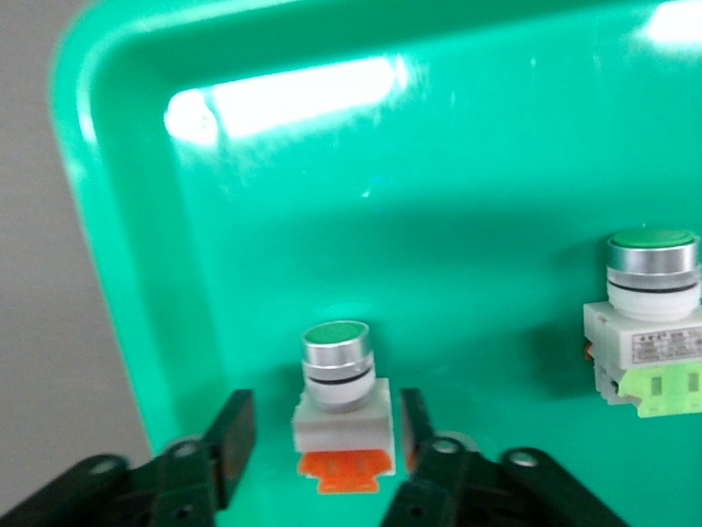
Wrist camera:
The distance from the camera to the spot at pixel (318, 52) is 151 mm.
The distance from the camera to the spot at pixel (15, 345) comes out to 194 mm.
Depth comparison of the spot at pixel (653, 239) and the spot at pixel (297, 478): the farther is the spot at pixel (297, 478).
